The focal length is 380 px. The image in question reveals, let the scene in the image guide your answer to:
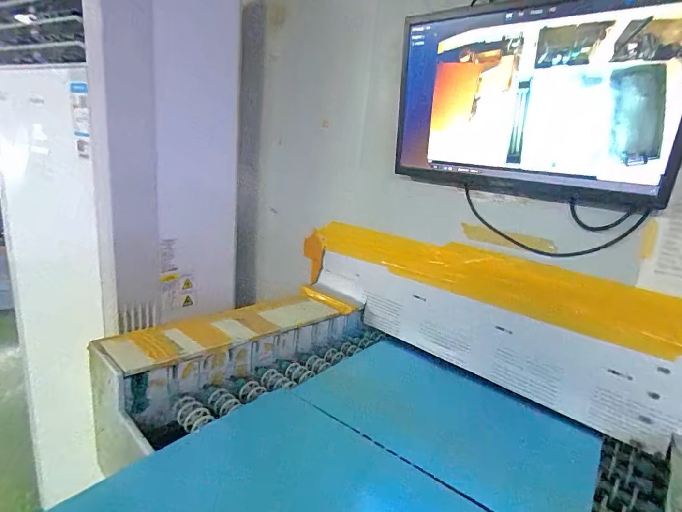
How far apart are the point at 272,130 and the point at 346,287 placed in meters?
0.582

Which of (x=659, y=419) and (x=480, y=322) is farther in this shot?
(x=480, y=322)

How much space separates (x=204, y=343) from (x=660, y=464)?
2.772 feet

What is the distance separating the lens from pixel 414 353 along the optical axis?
34.73 inches

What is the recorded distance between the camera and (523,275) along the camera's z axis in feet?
2.374

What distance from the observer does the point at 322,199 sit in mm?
1301

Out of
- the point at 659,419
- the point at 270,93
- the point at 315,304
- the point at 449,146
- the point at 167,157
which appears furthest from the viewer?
the point at 167,157

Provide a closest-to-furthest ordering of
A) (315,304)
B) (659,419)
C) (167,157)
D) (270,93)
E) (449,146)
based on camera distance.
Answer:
1. (659,419)
2. (449,146)
3. (315,304)
4. (270,93)
5. (167,157)

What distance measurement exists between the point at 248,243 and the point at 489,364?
3.082 feet

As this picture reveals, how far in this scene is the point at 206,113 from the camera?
139.1 centimetres

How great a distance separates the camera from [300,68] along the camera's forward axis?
4.167 ft

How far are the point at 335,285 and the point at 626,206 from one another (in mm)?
706

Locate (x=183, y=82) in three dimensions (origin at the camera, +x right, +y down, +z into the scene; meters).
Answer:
(-0.544, -0.600, 1.407)

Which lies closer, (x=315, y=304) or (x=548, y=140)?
(x=548, y=140)

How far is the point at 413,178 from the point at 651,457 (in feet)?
2.301

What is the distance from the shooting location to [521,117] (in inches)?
26.28

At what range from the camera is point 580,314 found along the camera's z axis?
0.665m

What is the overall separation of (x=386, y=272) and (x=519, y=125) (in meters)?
0.458

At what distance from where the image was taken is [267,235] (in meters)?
1.364

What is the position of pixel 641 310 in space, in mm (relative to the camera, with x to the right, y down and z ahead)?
(511, 94, 602)

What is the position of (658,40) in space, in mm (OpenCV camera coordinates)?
(450, -304, 516)

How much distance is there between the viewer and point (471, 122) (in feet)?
2.423

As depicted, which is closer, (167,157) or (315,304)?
(315,304)
